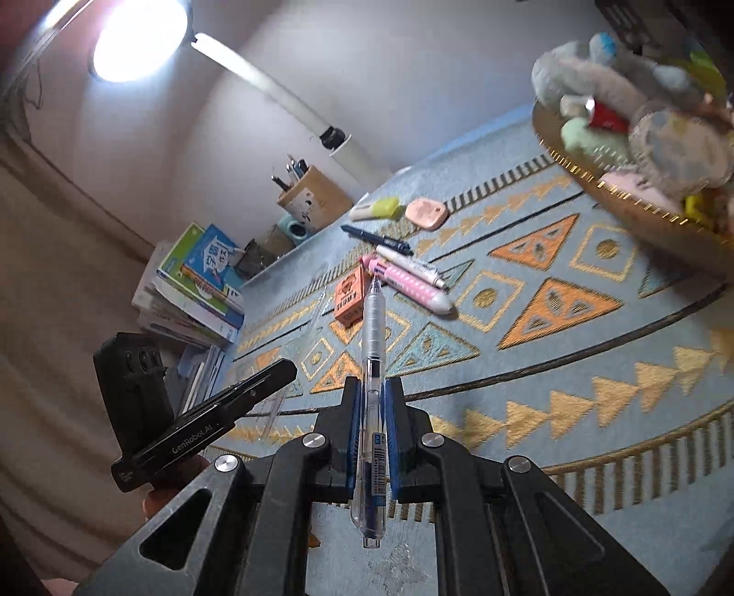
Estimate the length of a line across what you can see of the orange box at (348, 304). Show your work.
Real span ~ 6.6 cm
Edges: (344, 326), (355, 268)
Apparent span = sqrt((355 - 344)**2 + (326 - 268)**2) = 59 px
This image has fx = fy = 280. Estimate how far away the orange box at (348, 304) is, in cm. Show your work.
Depth = focal length * real span / apparent span = 280 * 6.6 / 59 = 31.3 cm
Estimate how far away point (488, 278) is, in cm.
20.0
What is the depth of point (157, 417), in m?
0.152
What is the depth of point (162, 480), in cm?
12.2
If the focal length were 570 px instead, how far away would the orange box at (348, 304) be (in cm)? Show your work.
Depth = focal length * real span / apparent span = 570 * 6.6 / 59 = 63.8 cm
